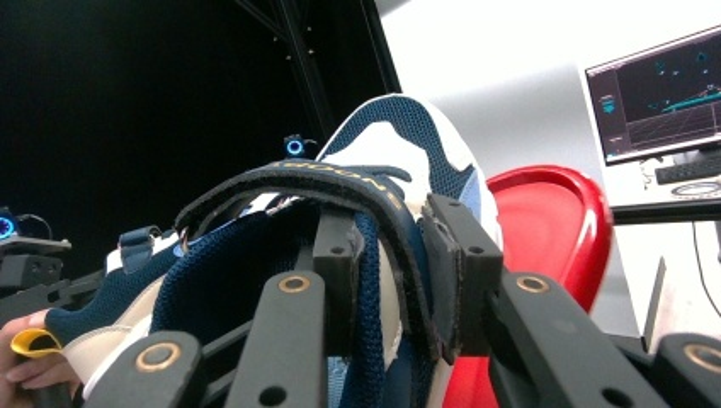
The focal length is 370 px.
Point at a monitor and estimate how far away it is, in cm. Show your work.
Pixel: (653, 89)
Endpoints: (652, 48), (672, 151)
Apparent size = √((672 − 652)² + (151 − 48)²) = 105 px
True size ≈ 35.3 cm
Depth = focal length × true size ÷ apparent size = 370 × 35.3 ÷ 105 = 124.4 cm
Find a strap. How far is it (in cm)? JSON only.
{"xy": [337, 184], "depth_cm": 9.0}
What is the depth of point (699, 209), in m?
0.77
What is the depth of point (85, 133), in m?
0.99
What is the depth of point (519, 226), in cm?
27.2
